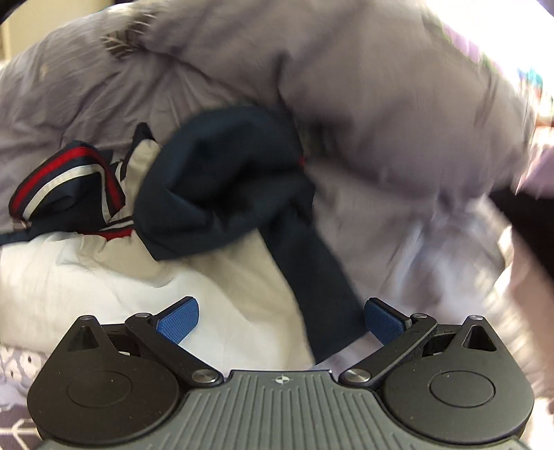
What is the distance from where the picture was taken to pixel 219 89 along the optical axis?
28.8 cm

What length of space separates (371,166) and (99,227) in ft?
0.979

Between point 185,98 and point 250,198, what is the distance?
25.9cm

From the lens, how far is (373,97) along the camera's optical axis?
16.1 cm

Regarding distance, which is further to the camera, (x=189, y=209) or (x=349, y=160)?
(x=349, y=160)

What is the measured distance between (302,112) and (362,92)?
0.324 feet

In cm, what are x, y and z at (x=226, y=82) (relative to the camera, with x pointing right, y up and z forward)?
(-6.9, 19.0, 27.0)

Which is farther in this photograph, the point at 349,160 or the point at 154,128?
the point at 154,128

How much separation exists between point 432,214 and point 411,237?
4.2 cm

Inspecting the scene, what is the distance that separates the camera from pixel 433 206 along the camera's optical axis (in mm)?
222

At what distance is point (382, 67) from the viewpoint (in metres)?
0.147

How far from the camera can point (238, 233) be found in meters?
0.168

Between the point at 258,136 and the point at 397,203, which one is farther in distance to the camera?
the point at 397,203

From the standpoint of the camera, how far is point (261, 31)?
18.6cm

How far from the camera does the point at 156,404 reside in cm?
4.3

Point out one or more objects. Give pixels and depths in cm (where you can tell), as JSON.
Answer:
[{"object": "bunched duvet", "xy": [381, 104], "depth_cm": 16.1}, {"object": "navy sleeve", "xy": [312, 263]}]

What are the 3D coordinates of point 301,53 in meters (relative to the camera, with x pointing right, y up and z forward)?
(0.015, 0.158, 0.180)

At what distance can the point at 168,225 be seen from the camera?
158 millimetres
